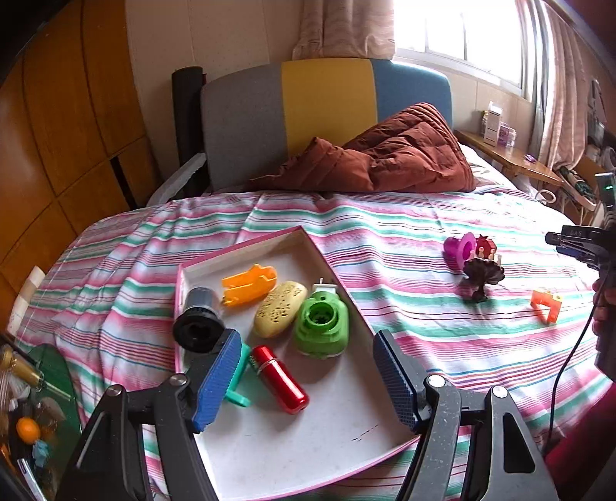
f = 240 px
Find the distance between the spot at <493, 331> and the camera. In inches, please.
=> Close to 8.7 inches.
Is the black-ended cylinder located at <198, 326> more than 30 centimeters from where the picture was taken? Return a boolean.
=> False
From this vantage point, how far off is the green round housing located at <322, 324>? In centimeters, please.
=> Looks like 20.5 centimeters.
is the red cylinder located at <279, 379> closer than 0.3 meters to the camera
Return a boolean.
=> True
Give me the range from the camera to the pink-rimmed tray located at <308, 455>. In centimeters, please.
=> Somewhere near 15.7 centimeters.
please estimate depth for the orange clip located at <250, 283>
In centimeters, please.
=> Roughly 27.1 centimeters.
